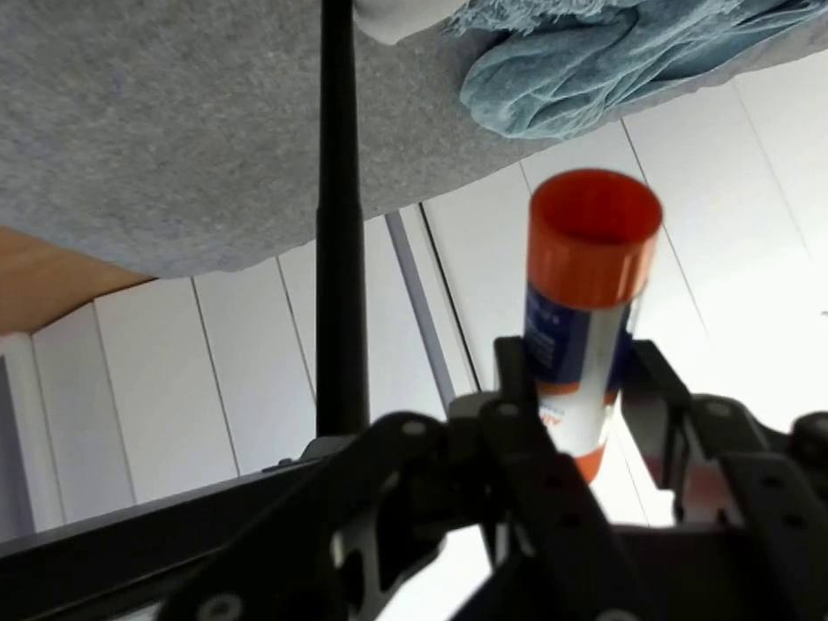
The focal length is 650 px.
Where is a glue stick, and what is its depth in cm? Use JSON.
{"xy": [594, 208], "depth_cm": 13.3}
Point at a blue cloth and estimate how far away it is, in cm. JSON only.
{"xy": [594, 61], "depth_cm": 75.6}
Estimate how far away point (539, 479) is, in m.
0.097
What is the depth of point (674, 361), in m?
2.079
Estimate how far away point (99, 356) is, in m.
2.420
